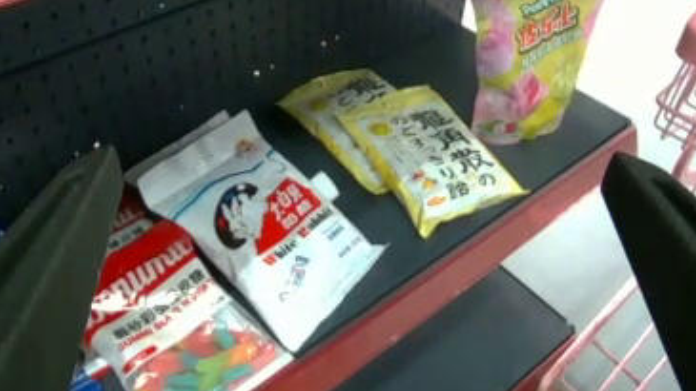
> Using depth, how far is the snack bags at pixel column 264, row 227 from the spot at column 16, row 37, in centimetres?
26.5 cm
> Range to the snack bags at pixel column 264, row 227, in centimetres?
56.4 cm
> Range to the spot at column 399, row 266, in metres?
0.591 m
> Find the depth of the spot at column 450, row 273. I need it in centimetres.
61.2 cm
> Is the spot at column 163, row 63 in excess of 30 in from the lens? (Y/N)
N
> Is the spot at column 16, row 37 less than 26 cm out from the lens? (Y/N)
N
